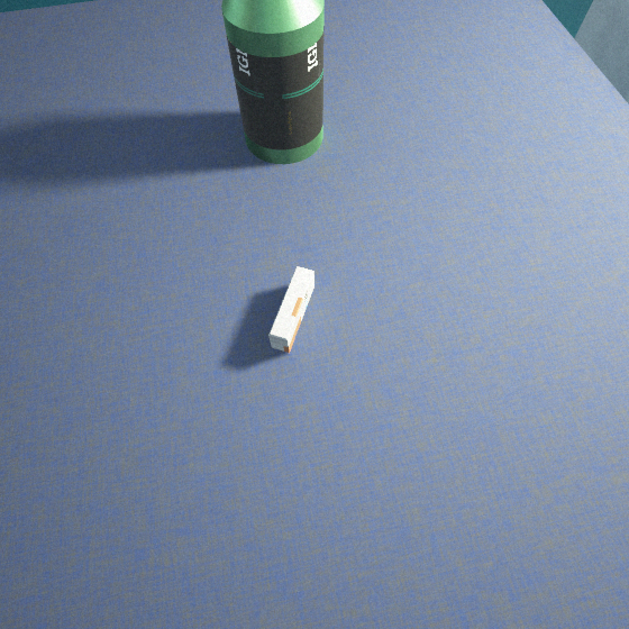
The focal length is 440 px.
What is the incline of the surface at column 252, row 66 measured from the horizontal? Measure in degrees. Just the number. 90
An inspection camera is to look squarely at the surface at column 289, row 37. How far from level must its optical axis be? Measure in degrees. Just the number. 0
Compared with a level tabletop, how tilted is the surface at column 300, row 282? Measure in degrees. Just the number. 1
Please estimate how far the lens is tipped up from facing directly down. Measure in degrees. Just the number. 28
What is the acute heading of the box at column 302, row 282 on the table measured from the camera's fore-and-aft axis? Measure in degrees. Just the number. 19
